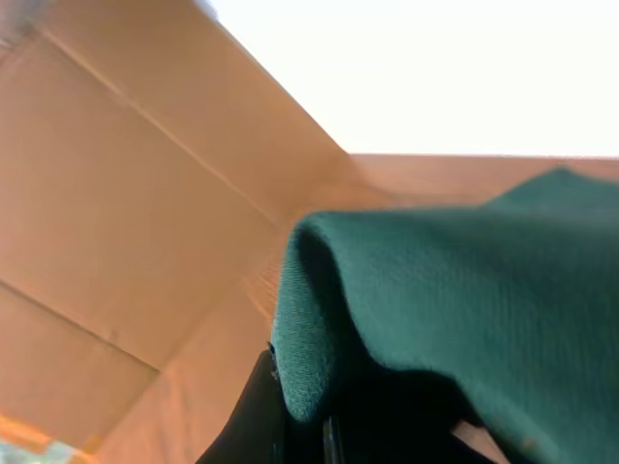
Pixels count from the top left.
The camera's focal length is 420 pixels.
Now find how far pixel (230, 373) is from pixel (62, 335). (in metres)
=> 0.368 meters
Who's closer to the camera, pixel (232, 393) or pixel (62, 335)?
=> pixel (232, 393)
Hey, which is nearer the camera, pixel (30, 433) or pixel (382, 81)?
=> pixel (382, 81)
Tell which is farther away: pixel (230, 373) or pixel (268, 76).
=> pixel (268, 76)
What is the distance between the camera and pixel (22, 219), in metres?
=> 0.716 meters
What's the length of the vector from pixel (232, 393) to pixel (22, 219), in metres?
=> 0.481 meters
